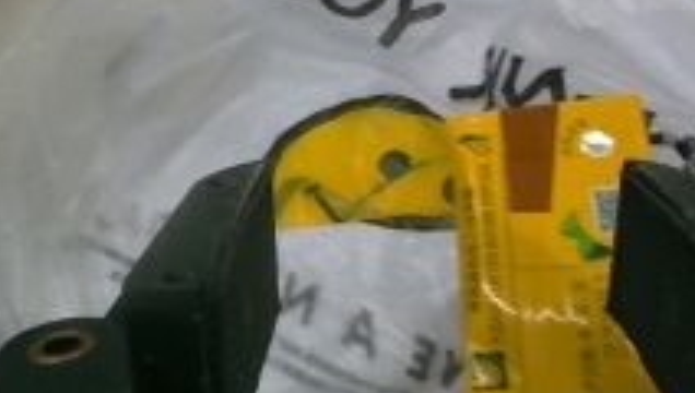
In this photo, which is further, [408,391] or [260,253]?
[408,391]

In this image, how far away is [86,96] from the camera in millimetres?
272

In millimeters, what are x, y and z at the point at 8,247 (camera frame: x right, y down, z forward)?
(-120, 18, 262)

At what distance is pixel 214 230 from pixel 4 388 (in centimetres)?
2.8

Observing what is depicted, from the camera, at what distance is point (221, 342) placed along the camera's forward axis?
7.7cm

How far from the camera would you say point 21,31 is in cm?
26.1

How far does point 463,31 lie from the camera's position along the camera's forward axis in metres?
0.272

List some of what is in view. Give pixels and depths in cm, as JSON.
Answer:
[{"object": "small yellow cardboard juice carton", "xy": [552, 270], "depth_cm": 12.7}]

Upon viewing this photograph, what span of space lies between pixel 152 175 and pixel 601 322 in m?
0.205

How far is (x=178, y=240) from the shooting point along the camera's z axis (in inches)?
3.34

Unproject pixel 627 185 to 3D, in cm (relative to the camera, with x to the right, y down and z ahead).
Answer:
(3.9, -0.2, 9.6)

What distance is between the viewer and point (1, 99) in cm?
24.3

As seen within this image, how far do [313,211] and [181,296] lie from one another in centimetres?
18.7

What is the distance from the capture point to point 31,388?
67 millimetres

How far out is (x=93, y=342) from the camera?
0.237 ft

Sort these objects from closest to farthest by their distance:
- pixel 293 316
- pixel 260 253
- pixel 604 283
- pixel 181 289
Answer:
pixel 181 289
pixel 260 253
pixel 604 283
pixel 293 316

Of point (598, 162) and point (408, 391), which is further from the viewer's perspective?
point (408, 391)
